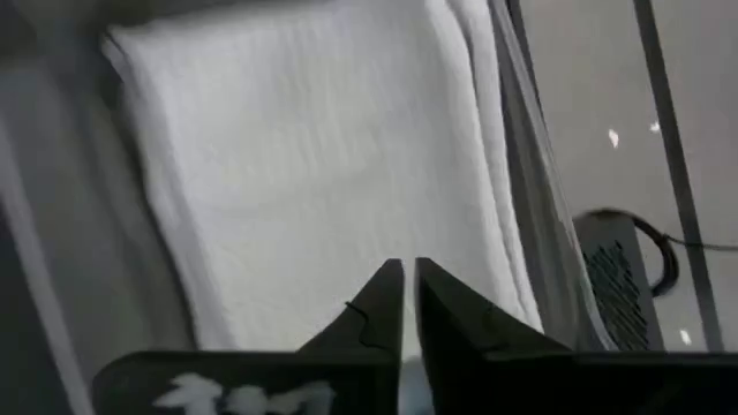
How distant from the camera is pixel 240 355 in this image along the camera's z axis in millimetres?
35

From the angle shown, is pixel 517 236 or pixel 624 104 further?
pixel 624 104

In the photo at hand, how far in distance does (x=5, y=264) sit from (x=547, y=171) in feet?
0.961

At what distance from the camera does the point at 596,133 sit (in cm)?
117.0

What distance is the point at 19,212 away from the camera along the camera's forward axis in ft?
0.584

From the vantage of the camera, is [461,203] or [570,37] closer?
[461,203]

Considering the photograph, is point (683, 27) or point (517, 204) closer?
point (517, 204)

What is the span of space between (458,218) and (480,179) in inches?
1.07

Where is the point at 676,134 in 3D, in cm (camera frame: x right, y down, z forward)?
(102.4, -25.2, 123.6)

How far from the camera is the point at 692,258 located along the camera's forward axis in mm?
1207

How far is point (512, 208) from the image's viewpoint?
22.6 cm

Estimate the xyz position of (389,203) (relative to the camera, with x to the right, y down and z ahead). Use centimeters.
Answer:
(1.0, -0.3, 21.0)

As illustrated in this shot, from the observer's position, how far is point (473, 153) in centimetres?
22.2

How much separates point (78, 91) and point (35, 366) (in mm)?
135

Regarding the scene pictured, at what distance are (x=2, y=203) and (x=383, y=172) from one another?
187 mm

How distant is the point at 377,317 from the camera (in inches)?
2.69

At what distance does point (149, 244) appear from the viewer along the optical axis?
0.189 metres
